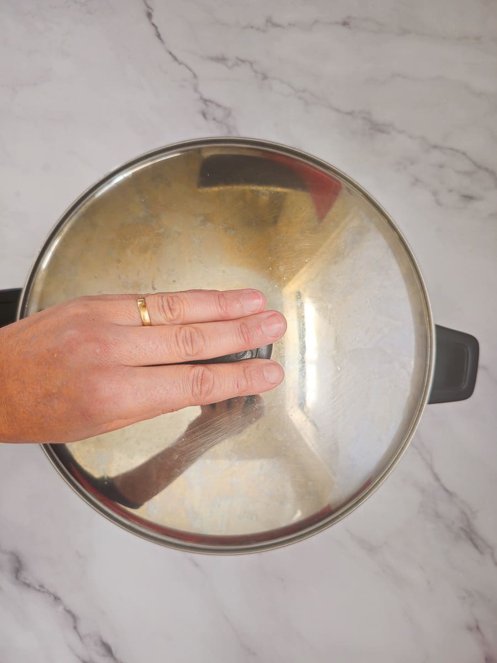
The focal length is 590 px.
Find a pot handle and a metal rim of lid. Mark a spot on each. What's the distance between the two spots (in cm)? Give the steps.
Pot handle: pixel (454, 366), depth ≈ 39.8 cm
Metal rim of lid: pixel (394, 458), depth ≈ 34.4 cm
Offset across the image ≈ 7.4 cm
Depth offset = 39.8 − 34.4 = 5.4 cm
Total distance = √(offset across the image² + depth offset²) = √(7.4² + 5.4²) = 9.2 cm
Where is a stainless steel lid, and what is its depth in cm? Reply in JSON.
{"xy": [318, 351], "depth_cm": 34.1}
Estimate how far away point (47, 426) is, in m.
0.327
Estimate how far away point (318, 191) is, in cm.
35.6
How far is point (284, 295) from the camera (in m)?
0.344
